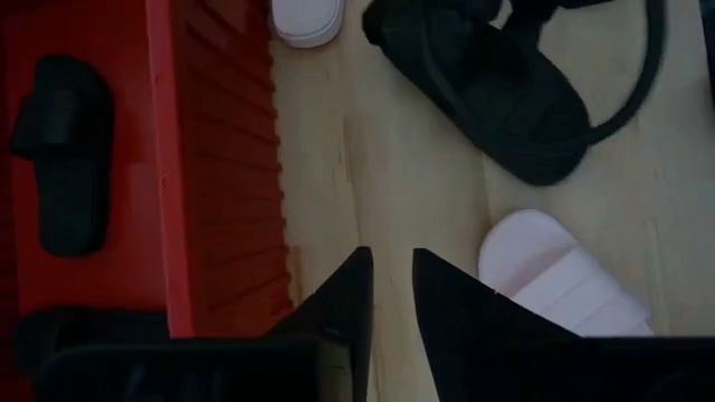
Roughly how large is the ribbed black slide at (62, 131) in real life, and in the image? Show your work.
True size ≈ 25.5 cm
Opposite edges: (54, 254), (67, 56)
Size in the image = √((67 - 54)² + (254 - 56)²) = 198 px
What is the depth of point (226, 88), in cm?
30.4
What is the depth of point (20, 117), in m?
0.43
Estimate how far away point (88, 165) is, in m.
0.45
